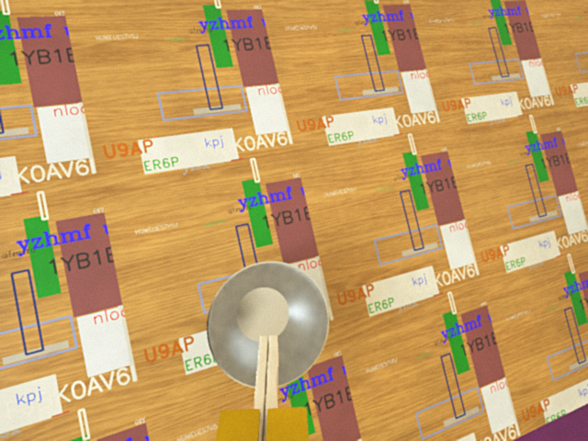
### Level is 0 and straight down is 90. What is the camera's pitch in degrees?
75

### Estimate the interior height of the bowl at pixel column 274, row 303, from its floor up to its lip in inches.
1.6

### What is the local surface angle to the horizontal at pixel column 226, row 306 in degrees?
52

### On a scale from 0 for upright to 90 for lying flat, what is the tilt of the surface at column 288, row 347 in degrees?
38

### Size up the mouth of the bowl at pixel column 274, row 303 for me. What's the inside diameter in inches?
3.8

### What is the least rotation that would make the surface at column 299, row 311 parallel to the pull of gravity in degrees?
40

